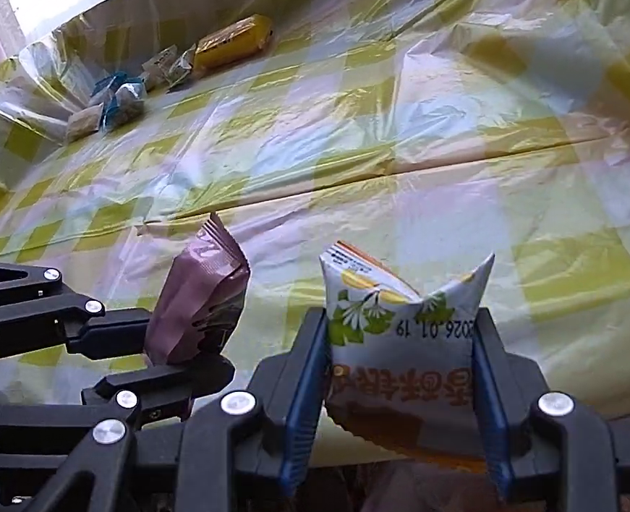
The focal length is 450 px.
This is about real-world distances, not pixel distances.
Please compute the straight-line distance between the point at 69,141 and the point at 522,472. Straight line: 71.1 cm.
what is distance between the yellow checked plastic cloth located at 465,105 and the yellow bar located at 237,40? Looks like 37.4 cm.
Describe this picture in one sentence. Black gripper jaws hold a white and orange snack packet and a pinkish-purple one above a shiny checked cloth, with a few more small packets lying further back.
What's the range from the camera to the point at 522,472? The depth is 6.4 cm.
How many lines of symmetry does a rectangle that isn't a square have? It has two lines of symmetry.
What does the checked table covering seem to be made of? Thin, shiny plastic
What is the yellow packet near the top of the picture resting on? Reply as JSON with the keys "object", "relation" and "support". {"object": "yellow packet", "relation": "on", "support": "checked cloth"}
